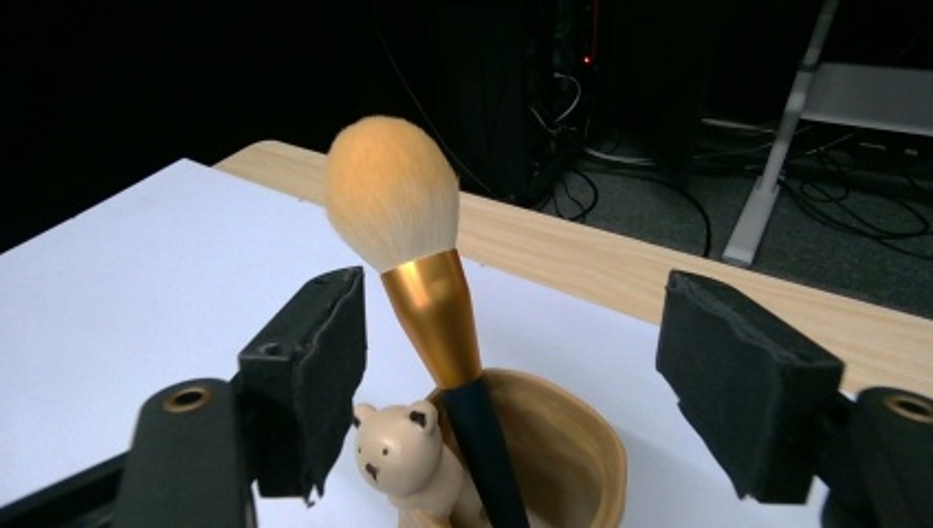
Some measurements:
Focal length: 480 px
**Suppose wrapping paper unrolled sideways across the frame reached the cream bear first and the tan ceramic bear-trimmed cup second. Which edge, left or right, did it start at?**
left

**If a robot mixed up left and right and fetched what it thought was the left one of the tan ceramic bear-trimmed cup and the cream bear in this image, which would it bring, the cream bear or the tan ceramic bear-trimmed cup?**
the tan ceramic bear-trimmed cup

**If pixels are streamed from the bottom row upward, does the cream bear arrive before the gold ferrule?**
yes

